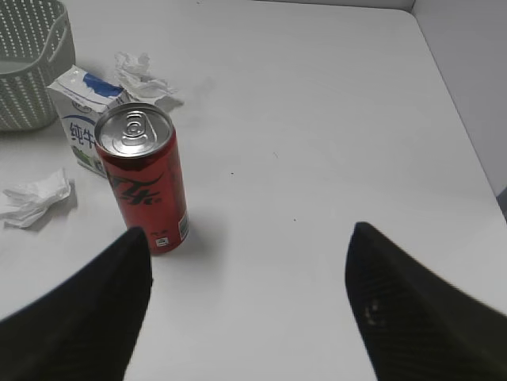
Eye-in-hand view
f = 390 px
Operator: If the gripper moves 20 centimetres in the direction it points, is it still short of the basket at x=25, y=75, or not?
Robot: Yep.
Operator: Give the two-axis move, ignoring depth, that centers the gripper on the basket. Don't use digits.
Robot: Left by twenty-one centimetres; up by zero centimetres.
